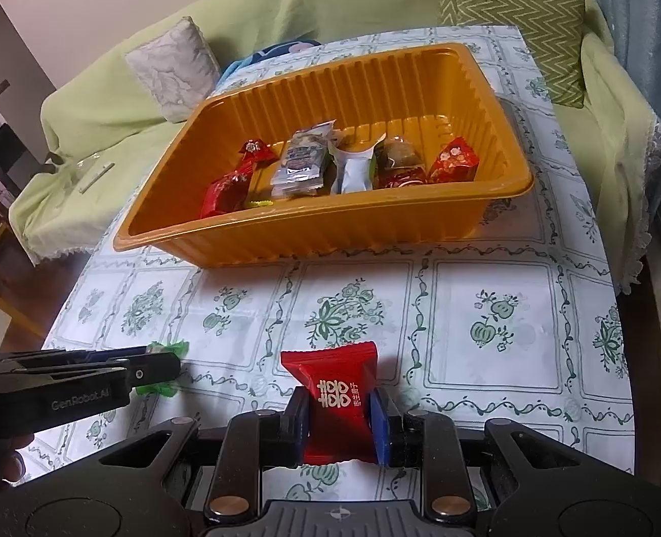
Question: What depth does the camera see the spot at pixel 329,315 at, in cm? Leave out the unit.
Answer: 22.9

Question: Depth of the spot at pixel 549,87 from the viewer, in cm? Leave out the unit.
Answer: 81.9

Question: Checking: how far is the spot at pixel 565,150 from my camera right now, in cm? Leave out the unit.
Answer: 28.6

Question: Distance between the spot at pixel 248,236 and the spot at pixel 95,465 please
Report lengths in cm. Leave out the unit.
Answer: 19.4

Question: How far does the camera sit from the spot at pixel 248,236, in cm? Leave out the unit.
Answer: 24.2

Question: Is the spot at pixel 95,465 more remote from the camera than the spot at pixel 132,381?
Answer: no

Question: I want to know how far the spot at pixel 108,194 is from the camera. Report lengths in cm. Leave out the unit.
Answer: 136.5

